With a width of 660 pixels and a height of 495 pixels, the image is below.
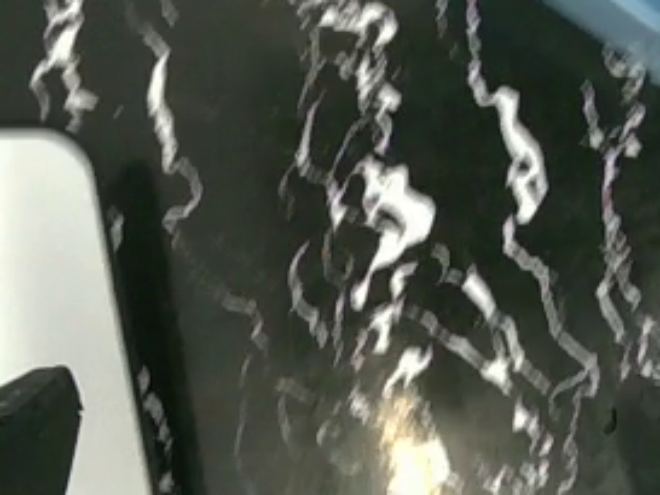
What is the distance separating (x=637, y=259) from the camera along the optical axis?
1.174 ft

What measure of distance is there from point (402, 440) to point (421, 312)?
0.051 meters

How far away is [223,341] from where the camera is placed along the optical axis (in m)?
0.392

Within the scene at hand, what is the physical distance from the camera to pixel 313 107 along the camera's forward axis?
391 millimetres

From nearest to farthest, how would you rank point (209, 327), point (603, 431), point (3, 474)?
point (3, 474), point (603, 431), point (209, 327)

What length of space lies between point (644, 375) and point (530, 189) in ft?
0.274

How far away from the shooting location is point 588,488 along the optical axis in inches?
13.99

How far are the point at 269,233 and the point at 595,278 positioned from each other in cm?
13.2

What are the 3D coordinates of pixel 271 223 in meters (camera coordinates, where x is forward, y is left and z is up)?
(0.391, 0.024, 0.010)

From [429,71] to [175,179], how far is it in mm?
116

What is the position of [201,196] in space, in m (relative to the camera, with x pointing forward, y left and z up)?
(0.399, 0.054, 0.021)

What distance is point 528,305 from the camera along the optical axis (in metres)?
0.366

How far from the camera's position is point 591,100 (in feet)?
1.203

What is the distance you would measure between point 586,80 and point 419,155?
0.072 metres

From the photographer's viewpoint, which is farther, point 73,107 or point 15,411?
point 73,107

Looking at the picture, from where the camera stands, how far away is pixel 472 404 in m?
0.367

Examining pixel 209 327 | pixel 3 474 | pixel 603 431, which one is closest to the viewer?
pixel 3 474

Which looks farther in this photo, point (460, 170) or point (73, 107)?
point (73, 107)

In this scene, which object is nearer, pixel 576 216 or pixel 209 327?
pixel 576 216

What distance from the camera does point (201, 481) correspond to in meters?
0.389

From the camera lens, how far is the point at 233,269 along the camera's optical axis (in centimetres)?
39.3

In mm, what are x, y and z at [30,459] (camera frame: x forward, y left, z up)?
(127, 40, -29)

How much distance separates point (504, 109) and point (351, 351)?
114 millimetres
